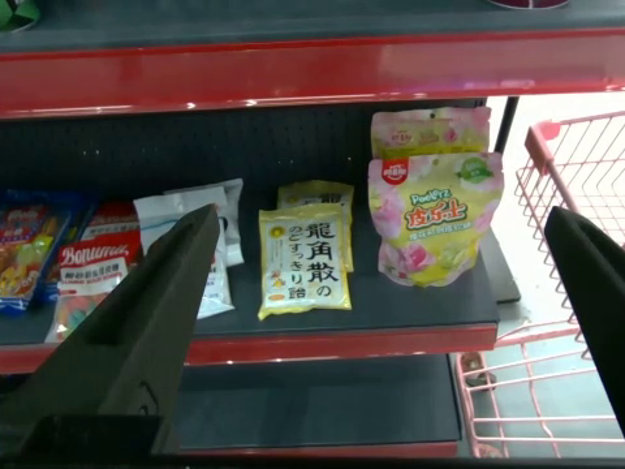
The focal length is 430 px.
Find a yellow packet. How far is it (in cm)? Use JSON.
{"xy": [301, 229], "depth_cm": 67.1}
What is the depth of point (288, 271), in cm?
63.6
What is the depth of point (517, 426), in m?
1.024
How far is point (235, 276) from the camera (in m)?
0.658
